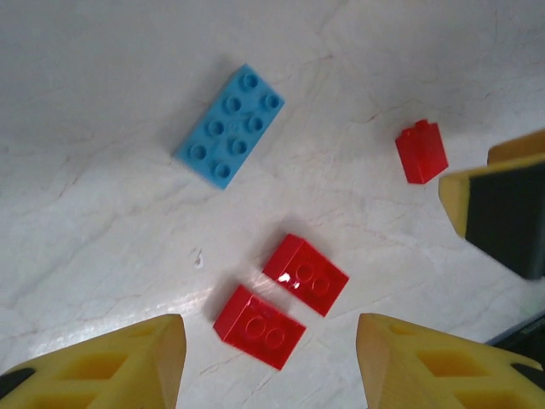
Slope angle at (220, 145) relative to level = 0°
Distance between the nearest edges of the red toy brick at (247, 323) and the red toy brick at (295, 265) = 0.012 meters
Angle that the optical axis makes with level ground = 63°
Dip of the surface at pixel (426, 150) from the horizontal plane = 1°
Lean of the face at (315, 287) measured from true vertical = 85°
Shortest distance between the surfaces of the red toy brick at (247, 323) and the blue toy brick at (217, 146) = 0.062 meters
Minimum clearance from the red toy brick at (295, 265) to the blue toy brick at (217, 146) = 0.056 meters
